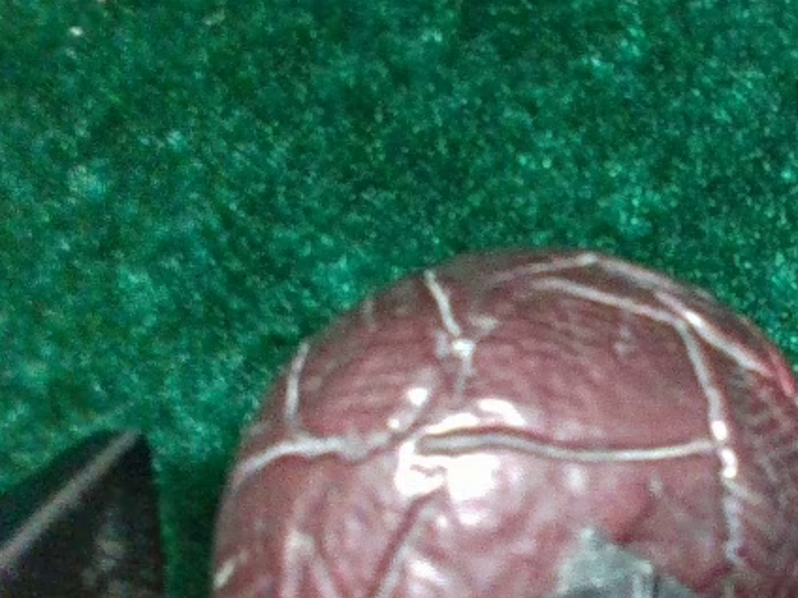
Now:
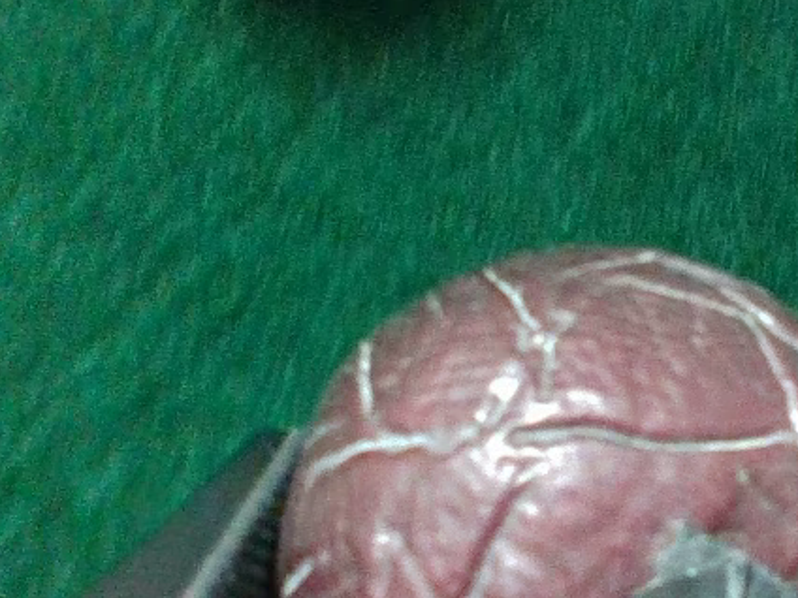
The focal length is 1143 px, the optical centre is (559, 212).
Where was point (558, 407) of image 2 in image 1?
moved
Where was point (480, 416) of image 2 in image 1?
moved
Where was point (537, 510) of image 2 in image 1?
moved
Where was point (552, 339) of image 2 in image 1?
moved
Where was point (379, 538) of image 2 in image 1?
moved
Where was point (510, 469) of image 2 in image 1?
moved
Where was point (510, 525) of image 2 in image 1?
moved
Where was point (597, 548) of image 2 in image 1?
moved
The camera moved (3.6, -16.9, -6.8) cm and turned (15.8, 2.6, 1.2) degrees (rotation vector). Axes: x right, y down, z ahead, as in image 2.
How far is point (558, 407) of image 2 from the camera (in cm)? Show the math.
Match in image 1: it moved, so can't triangulate
Depth by eye ~ 8.4 cm
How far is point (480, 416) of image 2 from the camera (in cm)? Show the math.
Match in image 1: it moved, so can't triangulate
Depth by eye ~ 8.5 cm
